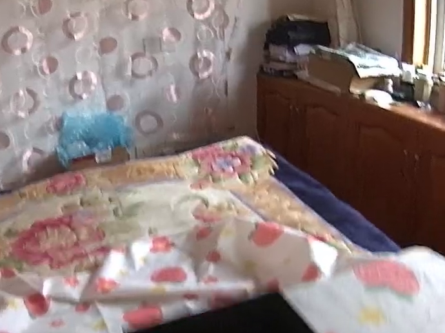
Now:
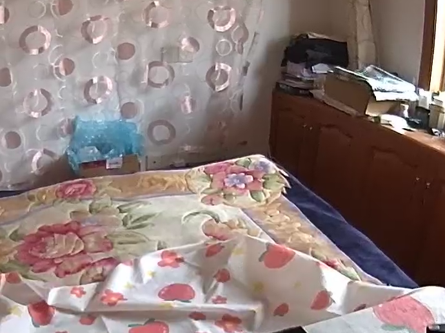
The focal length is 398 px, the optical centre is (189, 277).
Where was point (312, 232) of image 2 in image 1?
[301, 209]
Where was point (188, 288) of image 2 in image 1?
[180, 270]
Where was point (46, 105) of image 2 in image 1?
[32, 104]
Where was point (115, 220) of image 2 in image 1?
[106, 211]
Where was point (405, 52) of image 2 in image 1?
[387, 28]
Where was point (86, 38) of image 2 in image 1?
[67, 35]
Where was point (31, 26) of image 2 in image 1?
[13, 27]
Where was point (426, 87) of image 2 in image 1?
[409, 62]
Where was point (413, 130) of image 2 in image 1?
[398, 104]
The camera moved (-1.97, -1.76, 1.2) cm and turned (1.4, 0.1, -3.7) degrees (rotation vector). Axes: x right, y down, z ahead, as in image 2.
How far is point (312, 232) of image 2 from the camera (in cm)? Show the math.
Same point in image 1: (301, 209)
Lens distortion: small
Without the rotation = (301, 209) rotated by (-1.4, -0.1, 3.7) degrees = (304, 226)
Shift in x = 304 - 312 = -8 px, too small to triangulate
Depth by eye ≈ 111.0 cm
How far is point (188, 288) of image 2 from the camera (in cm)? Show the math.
Same point in image 1: (180, 270)
Lens distortion: small
Without the rotation = (180, 270) rotated by (-1.4, -0.1, 3.7) degrees = (179, 279)
Shift in x = 179 - 188 = -9 px, too small to triangulate
Depth by eye ≈ 88.1 cm
